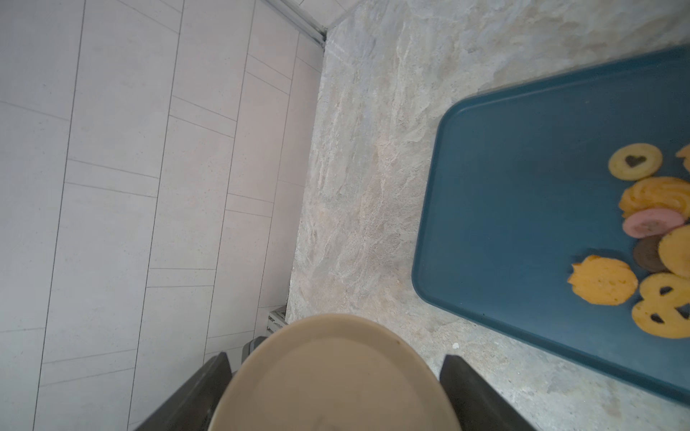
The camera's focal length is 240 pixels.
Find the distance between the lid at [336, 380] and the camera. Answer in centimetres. 8.0
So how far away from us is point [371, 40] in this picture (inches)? 19.6
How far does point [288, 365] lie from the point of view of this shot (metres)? 0.083
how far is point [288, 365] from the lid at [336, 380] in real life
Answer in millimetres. 17
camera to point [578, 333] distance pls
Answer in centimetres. 24.1
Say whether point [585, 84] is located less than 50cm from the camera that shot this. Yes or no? yes
